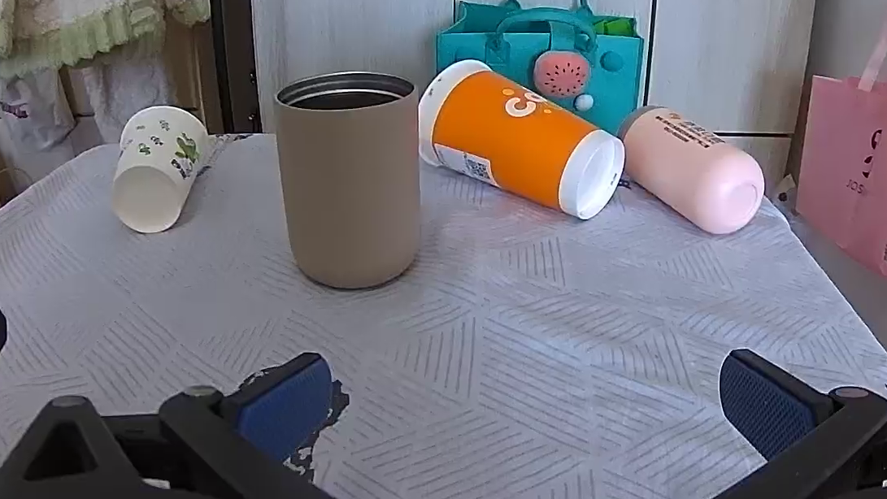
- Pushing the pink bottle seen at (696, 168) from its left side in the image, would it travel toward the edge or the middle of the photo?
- The edge
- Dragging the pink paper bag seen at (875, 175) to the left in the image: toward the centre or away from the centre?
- Toward the centre
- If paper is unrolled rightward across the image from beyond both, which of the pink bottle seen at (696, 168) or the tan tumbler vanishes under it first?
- The tan tumbler
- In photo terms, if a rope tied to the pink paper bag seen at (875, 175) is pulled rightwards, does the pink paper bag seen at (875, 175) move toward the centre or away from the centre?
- Away from the centre
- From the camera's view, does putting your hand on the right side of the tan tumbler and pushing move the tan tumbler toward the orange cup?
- No
